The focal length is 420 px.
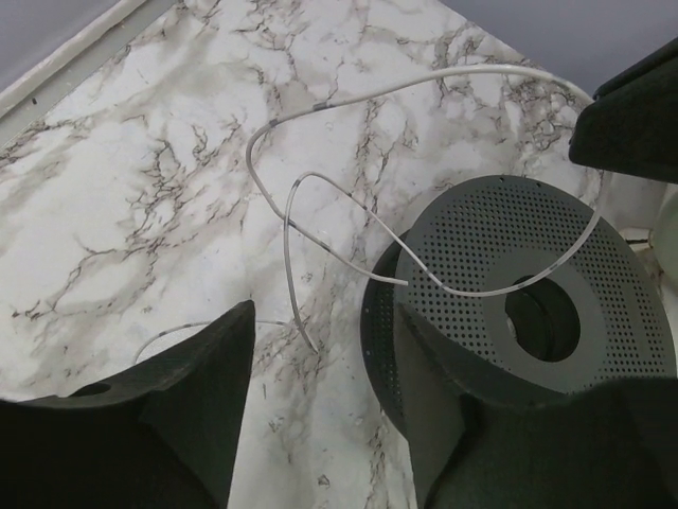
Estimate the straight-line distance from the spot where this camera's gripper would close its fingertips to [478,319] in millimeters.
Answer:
128

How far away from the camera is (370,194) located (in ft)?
1.098

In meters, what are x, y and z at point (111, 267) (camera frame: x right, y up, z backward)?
(-0.148, -0.005, -0.264)

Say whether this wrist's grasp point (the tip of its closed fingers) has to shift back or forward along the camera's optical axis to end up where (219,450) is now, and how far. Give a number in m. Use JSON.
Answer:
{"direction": "back", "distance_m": 0.044}

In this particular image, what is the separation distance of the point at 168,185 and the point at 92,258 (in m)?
0.070

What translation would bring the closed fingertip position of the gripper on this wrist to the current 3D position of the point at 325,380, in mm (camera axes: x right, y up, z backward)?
(-4, -61, -126)

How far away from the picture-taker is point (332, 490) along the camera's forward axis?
0.829 ft

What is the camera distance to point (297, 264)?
29.8 cm

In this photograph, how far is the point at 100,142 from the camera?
0.291 meters

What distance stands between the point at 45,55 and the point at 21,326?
20.5 centimetres

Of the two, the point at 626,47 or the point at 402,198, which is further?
the point at 626,47

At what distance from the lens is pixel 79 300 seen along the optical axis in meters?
0.252

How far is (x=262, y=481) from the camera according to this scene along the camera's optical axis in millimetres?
244

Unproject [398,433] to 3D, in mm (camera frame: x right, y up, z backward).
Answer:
(37, -115, -275)

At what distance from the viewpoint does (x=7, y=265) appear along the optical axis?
24.9cm

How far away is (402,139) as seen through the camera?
36.3 centimetres

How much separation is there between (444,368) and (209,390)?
0.054m

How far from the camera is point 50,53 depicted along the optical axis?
1.012 feet

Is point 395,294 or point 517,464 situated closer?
point 517,464

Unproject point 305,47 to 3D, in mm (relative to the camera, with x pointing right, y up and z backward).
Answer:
(-33, 191, -371)

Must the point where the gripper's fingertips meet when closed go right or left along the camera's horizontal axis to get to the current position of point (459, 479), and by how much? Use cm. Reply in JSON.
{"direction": "right", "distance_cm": 2.6}

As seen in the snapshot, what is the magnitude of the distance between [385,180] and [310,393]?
0.584 ft

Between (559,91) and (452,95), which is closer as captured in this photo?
(452,95)

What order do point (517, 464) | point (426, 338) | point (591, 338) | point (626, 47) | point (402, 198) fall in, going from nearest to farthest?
1. point (517, 464)
2. point (426, 338)
3. point (591, 338)
4. point (402, 198)
5. point (626, 47)

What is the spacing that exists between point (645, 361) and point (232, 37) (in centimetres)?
39.7

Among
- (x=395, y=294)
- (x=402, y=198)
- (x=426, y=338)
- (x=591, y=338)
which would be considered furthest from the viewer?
(x=402, y=198)

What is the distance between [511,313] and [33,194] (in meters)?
0.347
